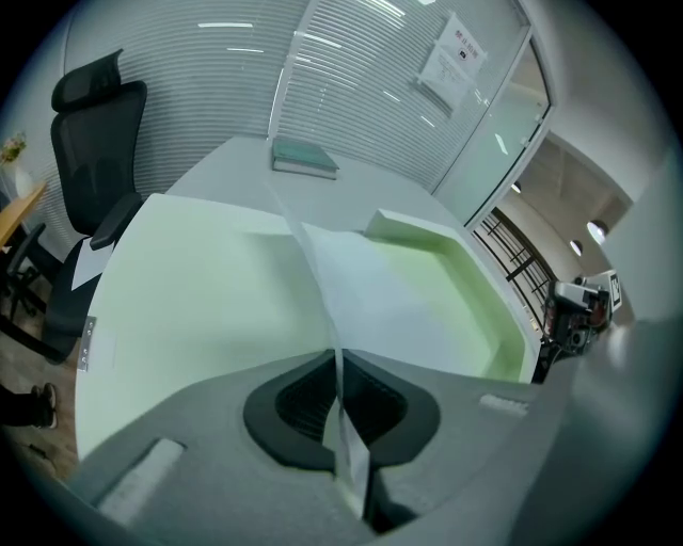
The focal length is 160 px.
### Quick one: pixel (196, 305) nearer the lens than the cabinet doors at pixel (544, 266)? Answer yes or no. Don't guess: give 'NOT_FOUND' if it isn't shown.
NOT_FOUND

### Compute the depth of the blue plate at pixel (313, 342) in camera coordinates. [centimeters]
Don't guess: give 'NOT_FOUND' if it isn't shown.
NOT_FOUND

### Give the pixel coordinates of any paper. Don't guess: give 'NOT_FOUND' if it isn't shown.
(374, 299)

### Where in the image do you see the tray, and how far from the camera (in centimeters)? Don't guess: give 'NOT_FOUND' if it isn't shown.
(470, 287), 26.6 centimetres

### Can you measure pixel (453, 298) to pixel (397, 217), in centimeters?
17.4 centimetres

